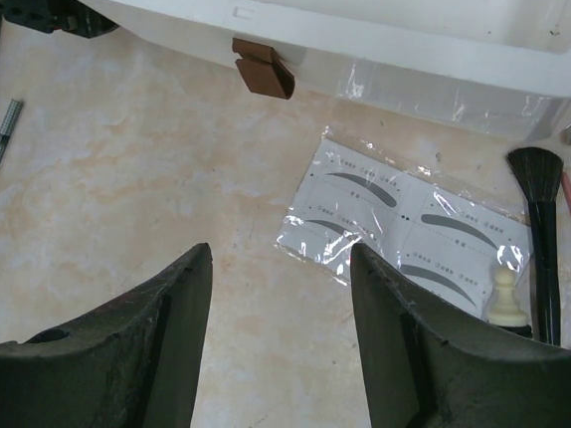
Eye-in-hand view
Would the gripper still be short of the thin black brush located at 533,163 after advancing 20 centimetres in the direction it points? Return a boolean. False
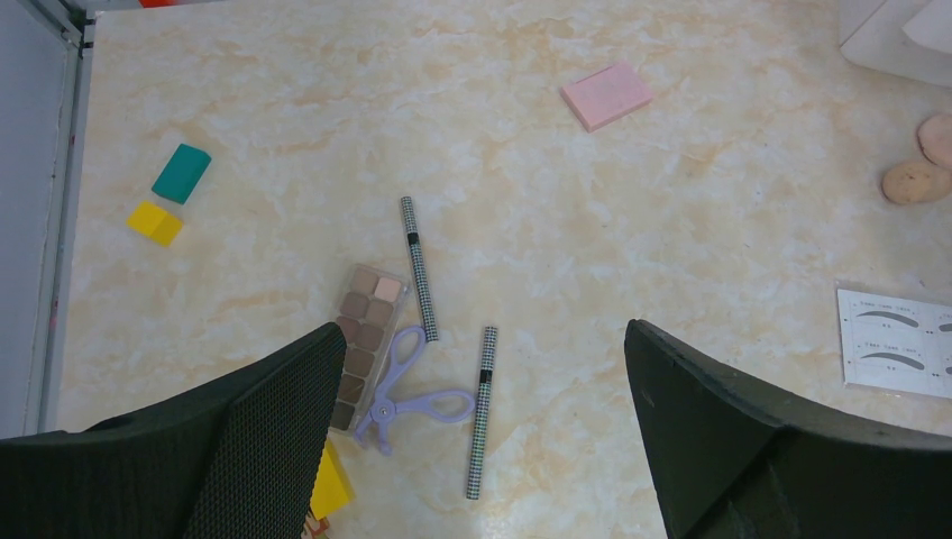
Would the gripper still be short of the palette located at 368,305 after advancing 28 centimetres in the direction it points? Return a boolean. False
